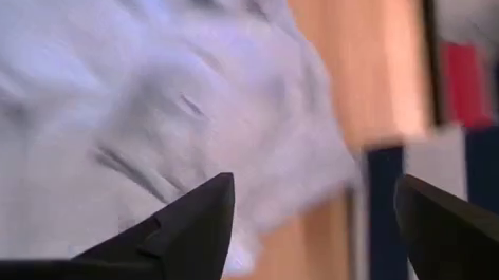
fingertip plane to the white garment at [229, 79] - 20.1 centimeters.
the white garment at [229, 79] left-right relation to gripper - Left.
